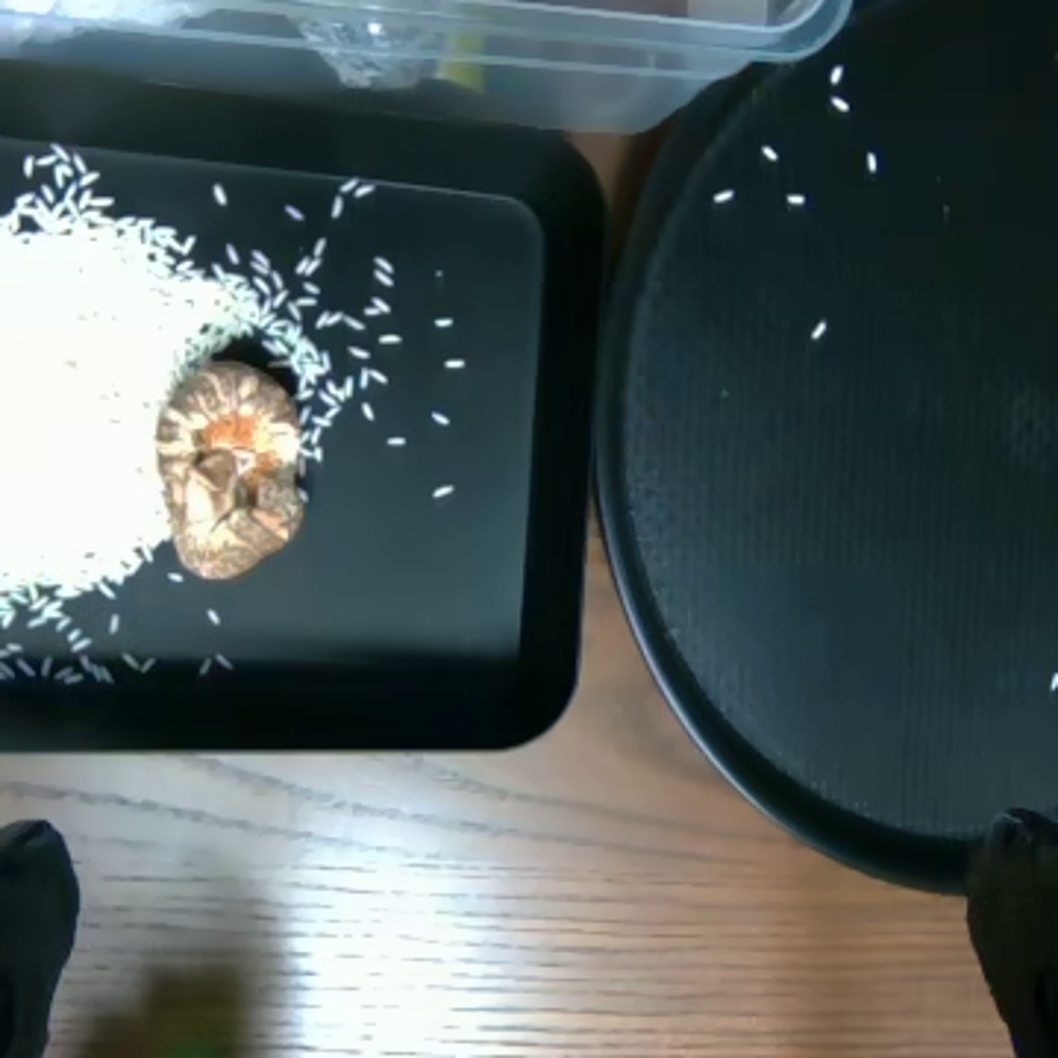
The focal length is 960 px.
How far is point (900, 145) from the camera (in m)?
0.343
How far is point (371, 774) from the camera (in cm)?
32.6
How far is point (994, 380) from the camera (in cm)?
36.1
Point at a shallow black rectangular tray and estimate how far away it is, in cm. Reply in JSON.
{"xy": [404, 627], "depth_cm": 32.3}
